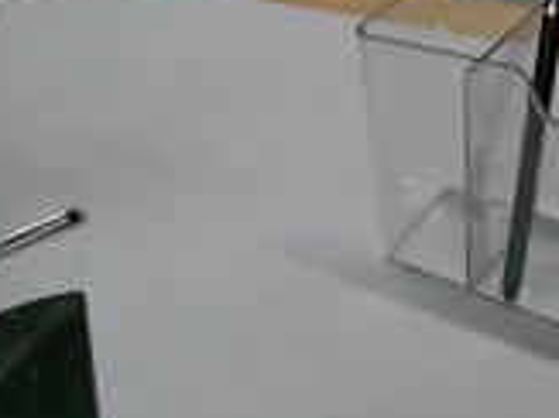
Kindly provide the distance between the spot at <536, 125> and the point at <396, 114>. Use a full sentence.

The distance of the spot at <536, 125> from the point at <396, 114> is about 2.1 in.

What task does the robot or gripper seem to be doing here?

Possibly putting pens in a holder

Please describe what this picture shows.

A clear plastic holder with a dark, slim stick-like item in it stands on a pale surface, with the tip of a silvery pen-like object and a dark green or black shape at the left edge.

Ranking the point at <217, 340> and the point at <468, 159> by distance from the camera, which comes out farther? Use a full sentence.

Of the point at <217, 340> and the point at <468, 159>, the one sitting further away is the point at <217, 340>.

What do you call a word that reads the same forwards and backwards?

It is called a palindrome.

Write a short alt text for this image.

A transparent divided container and a few partly visible items on a pale tabletop.

camera to the spot at <536, 125> distance pls
Use a full sentence.

In this image, the depth of the spot at <536, 125> is roughly 8.6 in.

What's the range from the camera to the point at <396, 114>? Use a full sentence.

In this image, the depth of the point at <396, 114> is roughly 10.1 in.

